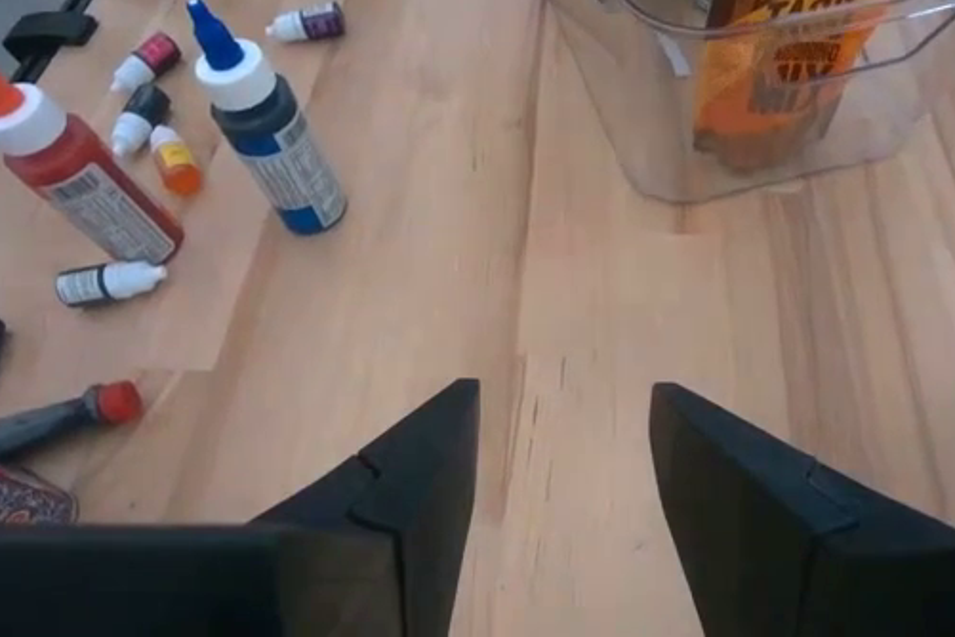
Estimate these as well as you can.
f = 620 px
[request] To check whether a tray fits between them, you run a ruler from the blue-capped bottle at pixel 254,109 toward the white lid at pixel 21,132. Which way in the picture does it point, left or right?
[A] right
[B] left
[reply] B
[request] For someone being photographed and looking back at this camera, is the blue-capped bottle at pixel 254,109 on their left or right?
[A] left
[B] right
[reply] B
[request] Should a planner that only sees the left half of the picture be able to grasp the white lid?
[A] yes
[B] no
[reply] A
